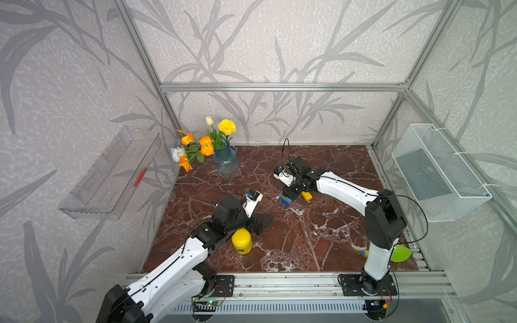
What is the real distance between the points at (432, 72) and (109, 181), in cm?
133.5
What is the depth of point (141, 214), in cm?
86.5
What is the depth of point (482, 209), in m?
0.646
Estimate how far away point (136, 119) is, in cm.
84.0
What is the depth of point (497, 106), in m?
0.601
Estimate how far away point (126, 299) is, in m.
0.409
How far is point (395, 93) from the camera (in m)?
1.010
